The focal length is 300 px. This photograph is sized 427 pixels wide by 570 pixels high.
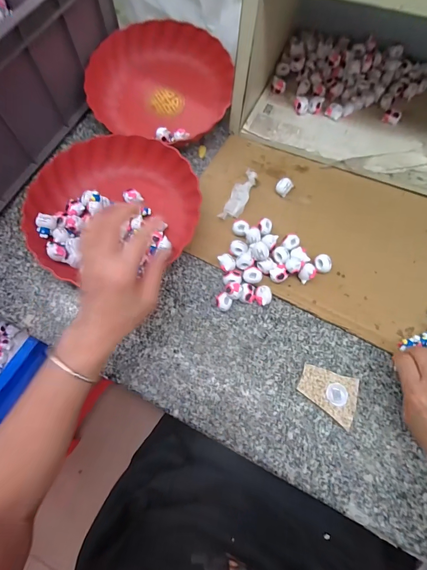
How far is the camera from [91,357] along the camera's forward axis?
30.1cm

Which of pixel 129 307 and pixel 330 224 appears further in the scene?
pixel 330 224

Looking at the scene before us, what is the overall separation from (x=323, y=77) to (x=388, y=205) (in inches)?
10.75

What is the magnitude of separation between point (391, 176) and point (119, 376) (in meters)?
0.51

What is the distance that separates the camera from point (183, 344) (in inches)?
15.89

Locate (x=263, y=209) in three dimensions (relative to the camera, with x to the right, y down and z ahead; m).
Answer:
(0.079, -0.118, 0.474)

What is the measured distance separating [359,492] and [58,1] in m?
0.73

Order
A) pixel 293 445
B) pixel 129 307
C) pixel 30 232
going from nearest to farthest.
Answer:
pixel 129 307, pixel 293 445, pixel 30 232

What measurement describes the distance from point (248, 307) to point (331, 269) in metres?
0.13

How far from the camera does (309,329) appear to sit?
16.23 inches

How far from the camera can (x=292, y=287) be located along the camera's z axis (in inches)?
16.75

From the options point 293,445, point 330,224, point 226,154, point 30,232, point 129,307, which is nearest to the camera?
point 129,307

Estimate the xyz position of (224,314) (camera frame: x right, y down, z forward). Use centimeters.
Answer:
(1.6, 4.1, 41.8)

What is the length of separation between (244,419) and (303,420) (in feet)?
0.24

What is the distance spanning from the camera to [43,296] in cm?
42.6

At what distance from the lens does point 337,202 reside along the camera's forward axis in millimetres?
472

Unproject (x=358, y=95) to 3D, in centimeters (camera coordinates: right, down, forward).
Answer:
(25.8, -33.7, 53.7)

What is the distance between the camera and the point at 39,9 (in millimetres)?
394

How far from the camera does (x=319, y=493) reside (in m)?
0.34

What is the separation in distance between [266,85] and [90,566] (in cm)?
78.1

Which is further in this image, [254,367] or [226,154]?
[226,154]

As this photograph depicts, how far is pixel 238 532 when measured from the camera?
0.39 metres
